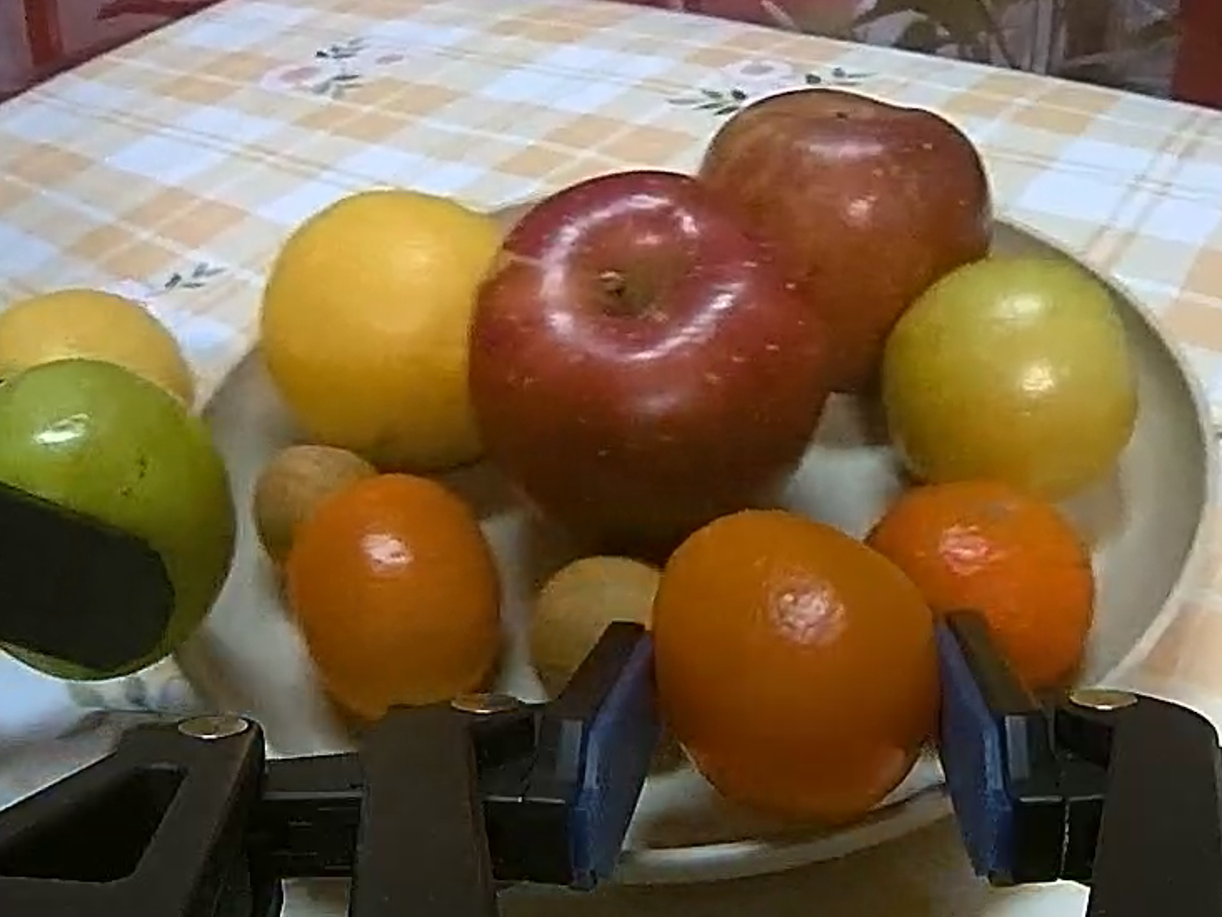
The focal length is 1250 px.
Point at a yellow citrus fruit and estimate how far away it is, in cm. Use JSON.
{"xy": [69, 322], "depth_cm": 21.6}
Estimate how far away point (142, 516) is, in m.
0.148
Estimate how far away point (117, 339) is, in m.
0.219
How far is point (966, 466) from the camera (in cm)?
21.4
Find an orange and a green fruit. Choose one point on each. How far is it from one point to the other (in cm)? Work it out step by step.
Orange: at (791, 637), depth ≈ 13.1 cm
Green fruit: at (79, 435), depth ≈ 14.6 cm
Gap in the image plane ≈ 9.7 cm
Depth gap = 14.6 - 13.1 = 1.5 cm
Distance = √(gap in the image plane² + depth gap²) = √(9.7² + 1.5²) = 9.8 cm
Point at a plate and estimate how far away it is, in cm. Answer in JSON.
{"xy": [1144, 517], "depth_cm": 21.3}
